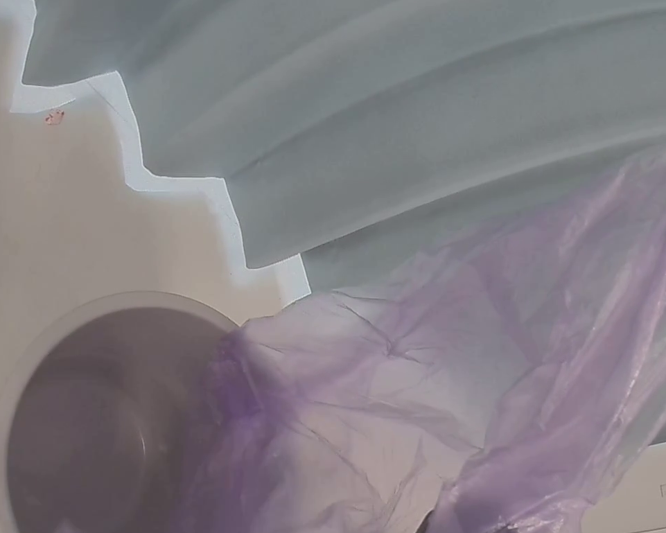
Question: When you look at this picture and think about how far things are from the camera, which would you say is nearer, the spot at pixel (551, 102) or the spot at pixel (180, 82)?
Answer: The spot at pixel (551, 102)

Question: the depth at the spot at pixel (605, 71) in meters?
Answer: 0.302 meters

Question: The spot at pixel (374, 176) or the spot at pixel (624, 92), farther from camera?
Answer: The spot at pixel (374, 176)

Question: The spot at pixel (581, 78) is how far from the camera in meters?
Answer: 0.318 meters

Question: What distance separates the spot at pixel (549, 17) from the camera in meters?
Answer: 0.298 meters

